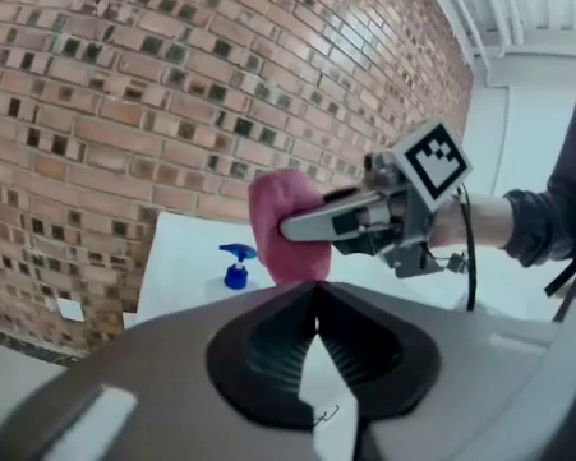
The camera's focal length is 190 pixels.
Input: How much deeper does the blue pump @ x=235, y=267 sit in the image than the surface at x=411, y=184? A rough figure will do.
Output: approximately 12 centimetres
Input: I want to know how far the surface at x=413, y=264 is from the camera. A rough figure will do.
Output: approximately 18 centimetres
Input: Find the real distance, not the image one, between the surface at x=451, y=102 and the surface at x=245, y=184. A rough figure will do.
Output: approximately 152 centimetres
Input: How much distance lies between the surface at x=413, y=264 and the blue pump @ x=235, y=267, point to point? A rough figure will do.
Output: approximately 21 centimetres
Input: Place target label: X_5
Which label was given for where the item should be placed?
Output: The label given is X_5.
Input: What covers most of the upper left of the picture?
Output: It's a brick wall with reddish-brown and darker bricks.
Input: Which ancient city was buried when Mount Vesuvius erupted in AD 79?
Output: Pompeii was buried by that eruption.
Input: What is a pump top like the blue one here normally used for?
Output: It's normally used to dispense liquid, such as soap or lotion, from a bottle.
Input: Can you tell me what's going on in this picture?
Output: A hand-held gripper with a black-and-white square marker is holding a soft-looking pink object above a white surface, with a brick wall behind it.
